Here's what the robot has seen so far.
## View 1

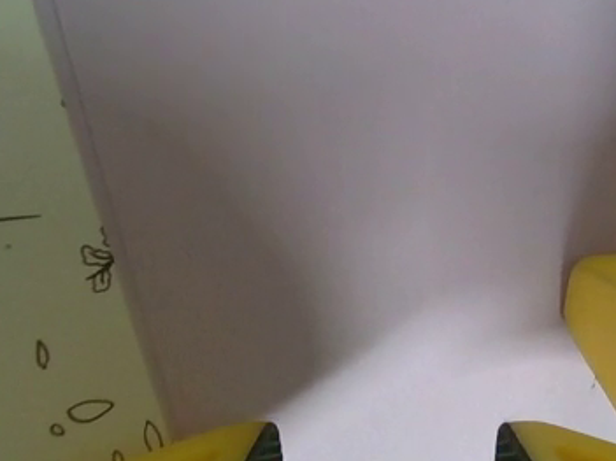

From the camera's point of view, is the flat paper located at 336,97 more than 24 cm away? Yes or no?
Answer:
no
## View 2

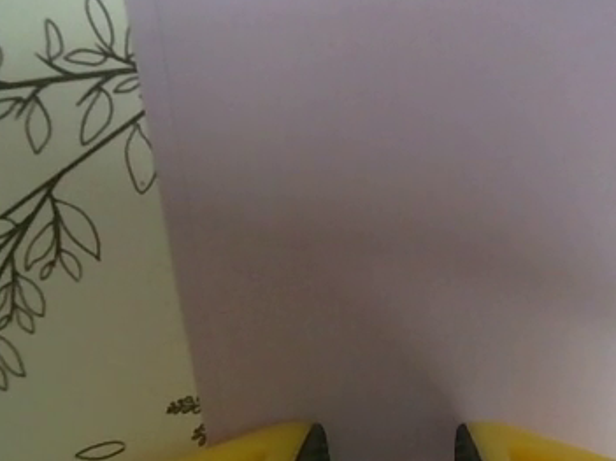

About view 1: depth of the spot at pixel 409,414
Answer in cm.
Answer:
11.8 cm
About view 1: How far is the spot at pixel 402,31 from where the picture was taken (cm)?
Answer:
10.2 cm
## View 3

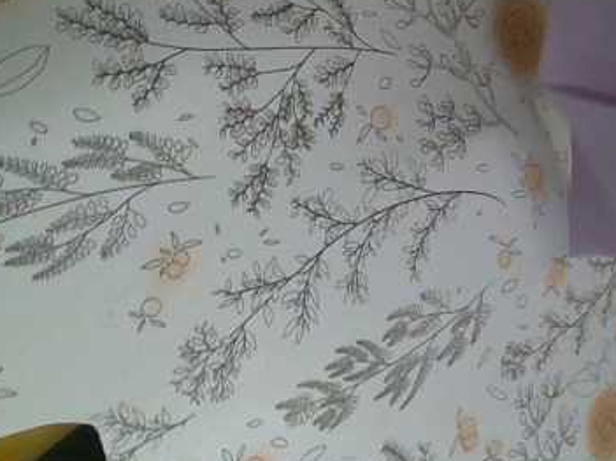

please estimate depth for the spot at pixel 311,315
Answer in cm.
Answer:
23.9 cm
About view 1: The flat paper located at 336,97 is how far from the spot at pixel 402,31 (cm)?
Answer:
1.6 cm
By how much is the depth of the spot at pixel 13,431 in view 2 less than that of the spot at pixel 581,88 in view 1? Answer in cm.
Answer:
4.8 cm
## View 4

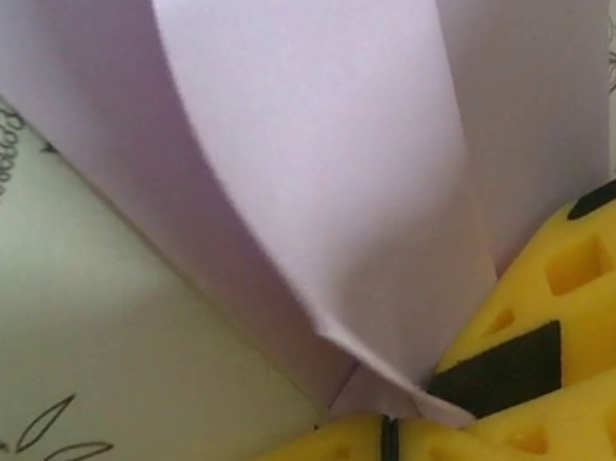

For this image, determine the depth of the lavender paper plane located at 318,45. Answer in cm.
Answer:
8.5 cm
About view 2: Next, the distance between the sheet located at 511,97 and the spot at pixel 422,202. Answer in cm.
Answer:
1.8 cm
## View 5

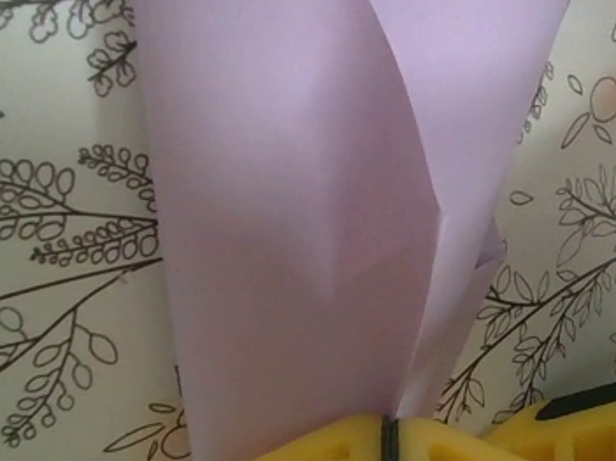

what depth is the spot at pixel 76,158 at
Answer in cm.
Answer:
8.4 cm
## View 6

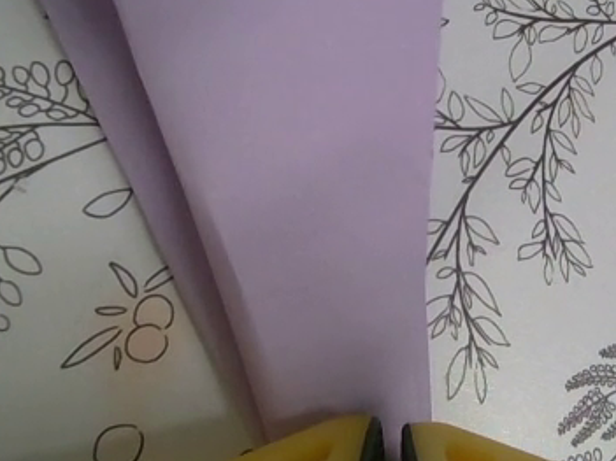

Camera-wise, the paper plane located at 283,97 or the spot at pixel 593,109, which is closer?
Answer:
the paper plane located at 283,97
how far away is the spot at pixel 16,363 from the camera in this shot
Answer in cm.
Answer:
8.6 cm
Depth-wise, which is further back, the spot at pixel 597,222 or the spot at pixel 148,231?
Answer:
the spot at pixel 597,222
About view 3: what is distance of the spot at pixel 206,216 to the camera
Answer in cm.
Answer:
21.6 cm
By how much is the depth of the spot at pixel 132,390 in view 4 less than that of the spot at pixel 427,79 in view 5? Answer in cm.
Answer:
2.4 cm
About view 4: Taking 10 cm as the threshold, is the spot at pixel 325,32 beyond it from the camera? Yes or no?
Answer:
no
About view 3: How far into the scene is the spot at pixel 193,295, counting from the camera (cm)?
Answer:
21.4 cm
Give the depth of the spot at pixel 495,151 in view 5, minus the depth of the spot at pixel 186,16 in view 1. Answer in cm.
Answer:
2.9 cm
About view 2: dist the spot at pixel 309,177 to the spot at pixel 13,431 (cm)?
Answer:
4.4 cm
